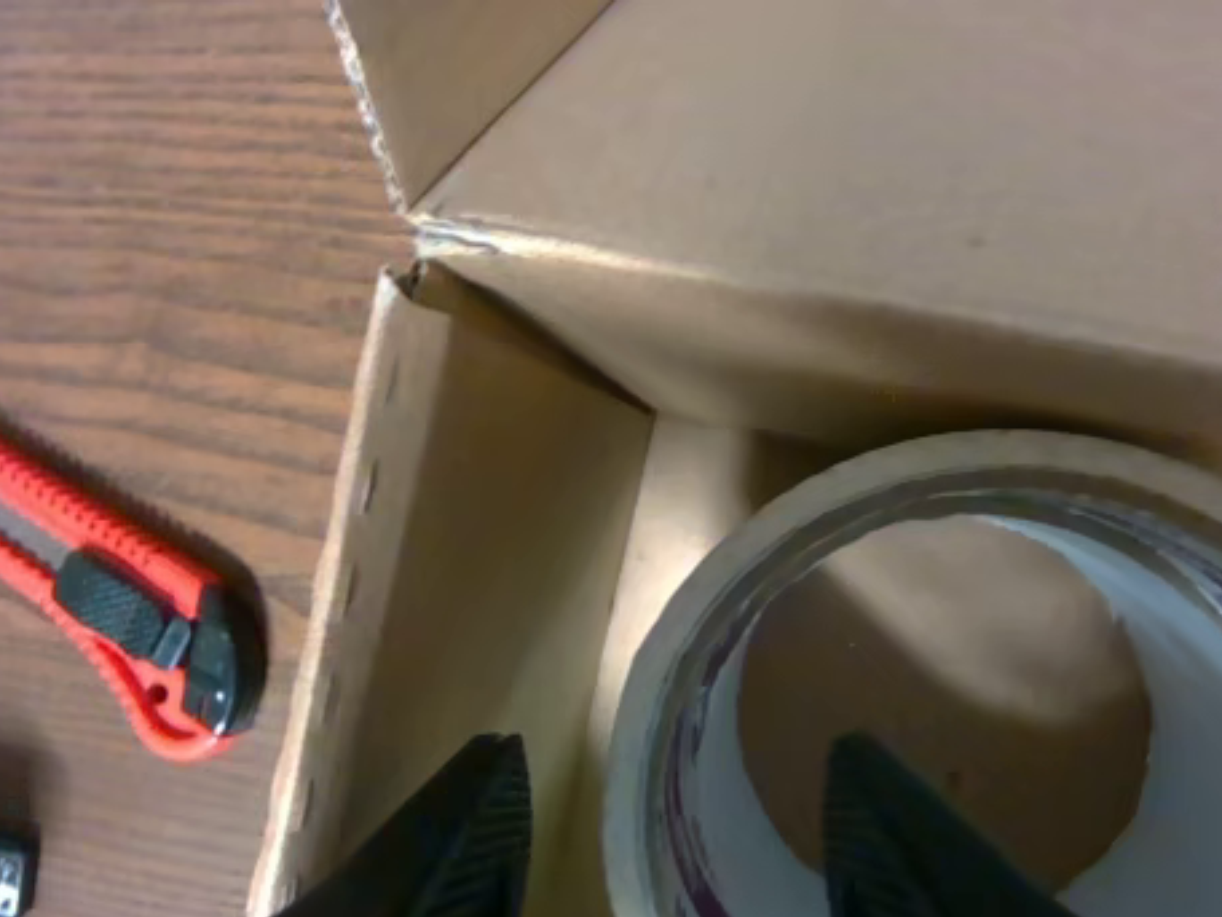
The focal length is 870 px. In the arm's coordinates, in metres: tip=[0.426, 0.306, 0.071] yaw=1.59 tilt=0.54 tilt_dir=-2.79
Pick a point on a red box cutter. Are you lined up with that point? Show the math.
Red box cutter: pixel (132, 599)
Where the gripper would land: (673, 798)
Offset right in the picture ≈ -0.133 m
Offset up in the picture ≈ 0.017 m
Picture right, in the arm's axes = (cos(yaw), sin(yaw)) = (cos(1.59), sin(1.59)) = (-0.019, 1.000)
Picture up, in the arm's axes = (-sin(yaw), cos(yaw)) = (-1.000, -0.019)
Move = offset right · picture right + offset up · picture up = -0.133 · (-0.019, 1.000) + 0.017 · (-1.000, -0.019) = (-0.014, -0.133) m
Target = tip + move = (0.426, 0.306) + (-0.014, -0.133) = (0.412, 0.173) m
Distance to move = √((-0.014)² + (-0.133)²) = 0.134 m
Lined up (within 0.02 m)? 0.134 ≥ 0.02, so no
